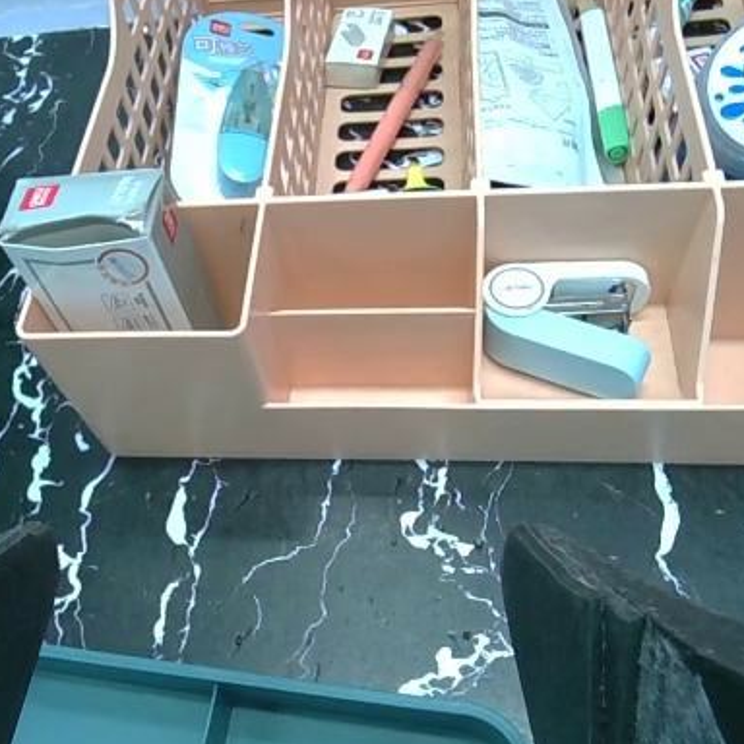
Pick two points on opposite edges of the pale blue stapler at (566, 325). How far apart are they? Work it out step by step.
Actual size: about 4.8 cm
Opposite edges: (566, 262), (566, 386)
Size in pixels = 386 - 262 = 124 px
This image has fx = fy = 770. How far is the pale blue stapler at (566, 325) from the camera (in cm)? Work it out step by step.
Distance from the camera = focal length * actual size / size in pixels = 770 * 4.8 / 124 = 29.8 cm
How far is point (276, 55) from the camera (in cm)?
44.5
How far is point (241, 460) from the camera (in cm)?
33.4
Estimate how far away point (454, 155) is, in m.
0.400
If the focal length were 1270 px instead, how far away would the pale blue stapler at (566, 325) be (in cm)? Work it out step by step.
Distance from the camera = focal length * actual size / size in pixels = 1270 * 4.8 / 124 = 49.2 cm
